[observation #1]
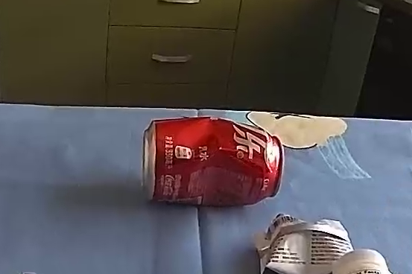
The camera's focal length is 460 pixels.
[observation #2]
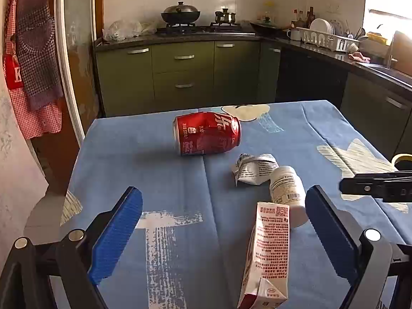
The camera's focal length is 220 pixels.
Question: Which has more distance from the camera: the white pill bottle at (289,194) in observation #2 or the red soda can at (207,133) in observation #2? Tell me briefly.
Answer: It would be the red soda can.

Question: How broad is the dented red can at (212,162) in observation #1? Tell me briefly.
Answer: My estimate is 7.4 centimetres.

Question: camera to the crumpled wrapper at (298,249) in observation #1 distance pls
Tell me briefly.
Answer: The crumpled wrapper at (298,249) in observation #1 sits about 32.7 centimetres away.

